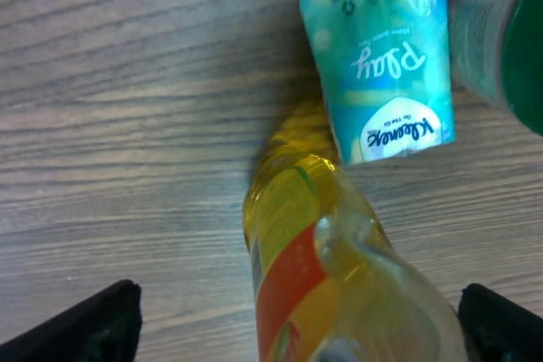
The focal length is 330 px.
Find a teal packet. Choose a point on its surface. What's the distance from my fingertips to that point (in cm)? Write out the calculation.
Where the fingertips would meet: pixel (308, 299), depth ≈ 9.5 cm
Teal packet: pixel (377, 38), depth ≈ 12.0 cm
Forward = object depth − fingertip depth = 12.0 − 9.5 = 2.5 cm
Right of the fingertips ≈ 2.6 cm
Down from the fingertips ≈ -8.7 cm
Distance = √(forward² + right² + down²) = √(2.5² + 2.6² + (-8.7)²) = 9.4 cm
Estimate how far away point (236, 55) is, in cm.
14.8
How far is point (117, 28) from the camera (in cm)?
14.1
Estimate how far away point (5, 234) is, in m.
0.20
